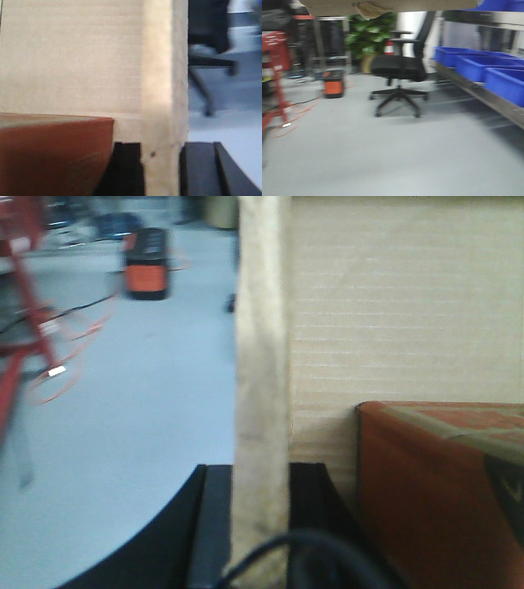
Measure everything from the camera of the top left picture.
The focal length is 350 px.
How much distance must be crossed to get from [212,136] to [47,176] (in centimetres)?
120.4

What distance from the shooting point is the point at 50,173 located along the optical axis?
0.161 m

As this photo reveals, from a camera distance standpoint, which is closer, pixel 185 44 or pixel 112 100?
pixel 185 44

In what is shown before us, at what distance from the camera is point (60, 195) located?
0.182 meters

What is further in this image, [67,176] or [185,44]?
[67,176]

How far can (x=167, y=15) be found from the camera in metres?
0.087

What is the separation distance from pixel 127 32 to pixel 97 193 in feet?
0.676

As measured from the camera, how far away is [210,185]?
3.35 inches

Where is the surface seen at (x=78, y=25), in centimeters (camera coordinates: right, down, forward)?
(-4.2, -5.9, 28.5)

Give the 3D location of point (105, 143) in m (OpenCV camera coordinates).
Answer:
(-0.017, 0.031, 0.248)

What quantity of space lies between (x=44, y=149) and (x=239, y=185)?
0.094m

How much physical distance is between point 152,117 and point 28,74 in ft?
0.753

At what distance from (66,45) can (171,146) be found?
22.0 centimetres

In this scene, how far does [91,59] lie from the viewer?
0.283 metres

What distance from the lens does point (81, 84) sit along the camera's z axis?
285 millimetres

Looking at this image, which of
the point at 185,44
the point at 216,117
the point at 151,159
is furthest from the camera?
the point at 216,117

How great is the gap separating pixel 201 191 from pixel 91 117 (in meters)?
0.152

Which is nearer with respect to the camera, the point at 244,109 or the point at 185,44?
the point at 185,44

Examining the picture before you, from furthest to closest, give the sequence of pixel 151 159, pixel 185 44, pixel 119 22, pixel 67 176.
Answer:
pixel 119 22 → pixel 67 176 → pixel 185 44 → pixel 151 159

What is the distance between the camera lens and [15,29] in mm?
298

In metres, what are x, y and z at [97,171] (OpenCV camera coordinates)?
(-0.021, 0.048, 0.234)

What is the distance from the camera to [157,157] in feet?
0.264

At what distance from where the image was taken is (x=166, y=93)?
0.083m
